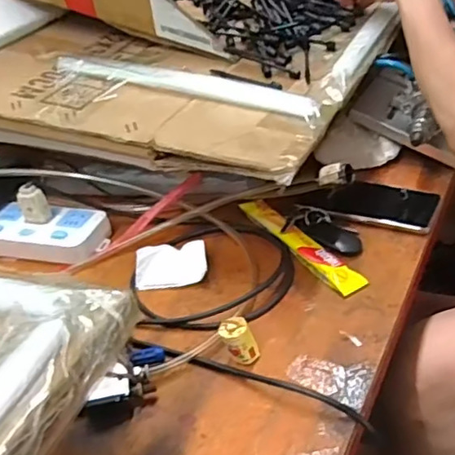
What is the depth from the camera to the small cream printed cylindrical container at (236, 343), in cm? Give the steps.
Edges: (227, 318), (251, 365)
Actual span across the line of sight ≈ 4.7 cm
Span in pixels = √((251 - 227)² + (365 - 318)²) = 53 px
Focal length ≈ 580 px
Depth = focal length × actual span / span in pixels = 580 × 4.7 / 53 = 51.4 cm
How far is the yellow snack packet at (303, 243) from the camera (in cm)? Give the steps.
Edges: (241, 203), (360, 291)
Actual span across the line of sight ≈ 16.3 cm
Span in pixels = √((360 - 241)² + (291 - 203)²) = 148 px
Depth = focal length × actual span / span in pixels = 580 × 16.3 / 148 = 63.9 cm
